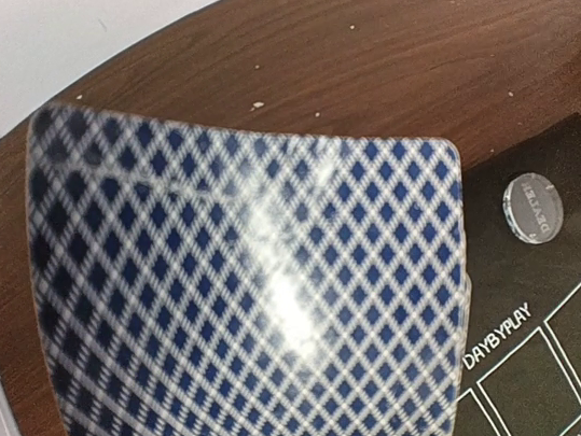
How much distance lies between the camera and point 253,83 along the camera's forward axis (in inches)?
12.86

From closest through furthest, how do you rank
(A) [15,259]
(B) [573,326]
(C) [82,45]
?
(B) [573,326]
(A) [15,259]
(C) [82,45]

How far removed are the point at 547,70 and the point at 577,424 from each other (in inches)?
14.30

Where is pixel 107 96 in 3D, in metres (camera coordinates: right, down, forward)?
(-0.198, -0.130, 0.342)

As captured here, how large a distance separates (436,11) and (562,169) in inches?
8.92

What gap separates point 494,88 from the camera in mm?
307

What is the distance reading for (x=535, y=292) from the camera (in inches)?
9.40

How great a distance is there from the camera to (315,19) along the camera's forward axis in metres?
0.350

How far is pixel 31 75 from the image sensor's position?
1.076ft

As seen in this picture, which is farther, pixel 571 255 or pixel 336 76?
pixel 336 76

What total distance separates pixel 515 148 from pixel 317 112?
0.603 feet

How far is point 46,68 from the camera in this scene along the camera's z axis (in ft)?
1.093

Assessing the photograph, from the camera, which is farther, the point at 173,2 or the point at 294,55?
the point at 173,2

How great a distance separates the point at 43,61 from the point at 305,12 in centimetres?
30.4

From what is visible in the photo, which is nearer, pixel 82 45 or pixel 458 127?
pixel 458 127

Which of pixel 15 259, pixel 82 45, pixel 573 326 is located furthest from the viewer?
pixel 82 45

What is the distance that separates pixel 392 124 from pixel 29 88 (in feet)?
1.338

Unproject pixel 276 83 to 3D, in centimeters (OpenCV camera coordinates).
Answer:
(-1.4, -12.6, 32.5)

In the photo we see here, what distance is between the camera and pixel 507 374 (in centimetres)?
22.2

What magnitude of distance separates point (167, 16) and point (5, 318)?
14.54 inches

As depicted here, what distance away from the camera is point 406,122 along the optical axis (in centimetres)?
30.0

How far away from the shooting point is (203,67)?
1.115 ft

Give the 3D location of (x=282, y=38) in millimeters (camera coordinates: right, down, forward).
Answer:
(-10, -186, 344)
